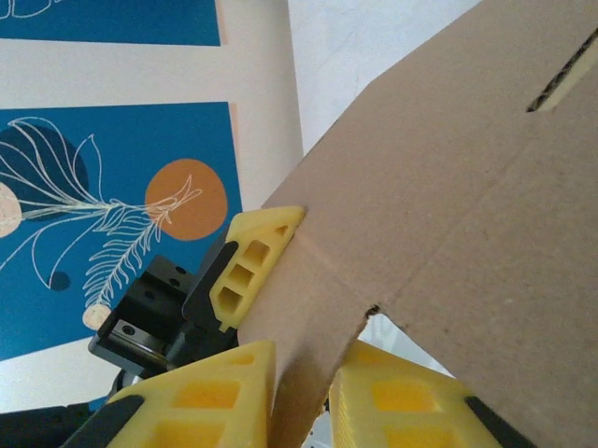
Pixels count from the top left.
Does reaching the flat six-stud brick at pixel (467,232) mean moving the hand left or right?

I can't see the flat six-stud brick here.

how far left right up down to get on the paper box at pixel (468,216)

3.4 cm right, 4.0 cm up.

